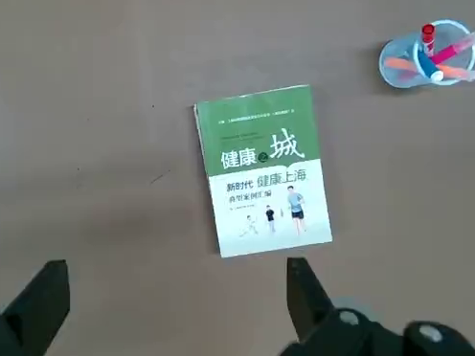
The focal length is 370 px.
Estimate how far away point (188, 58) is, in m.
0.596
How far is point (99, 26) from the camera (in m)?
0.591
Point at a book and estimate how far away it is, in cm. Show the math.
Pixel: (259, 138)
Edges: (251, 94), (275, 249)
Span in the image = sqrt((275 - 251)^2 + (249 - 94)^2) = 157 px
Physical span: about 23.8 cm
Depth = focal length * physical span / span in the image = 370 * 23.8 / 157 = 56.1 cm
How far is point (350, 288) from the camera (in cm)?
61.0
